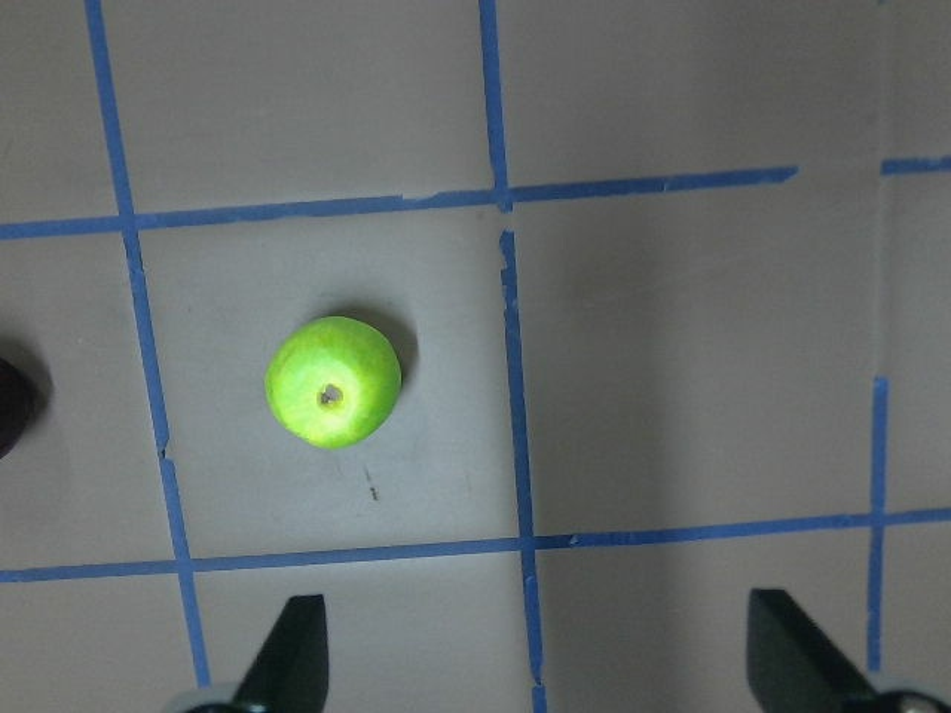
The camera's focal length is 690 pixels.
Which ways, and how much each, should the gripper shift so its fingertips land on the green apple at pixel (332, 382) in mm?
left: 97 / up: 18 / forward: 231
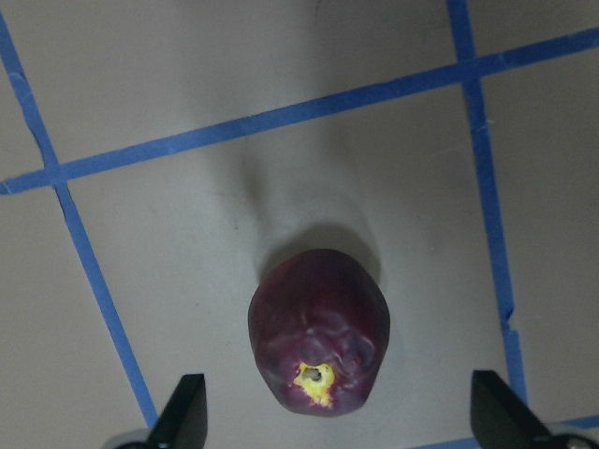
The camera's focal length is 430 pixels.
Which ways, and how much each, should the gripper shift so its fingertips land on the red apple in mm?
left: 5 / up: 13 / forward: 41
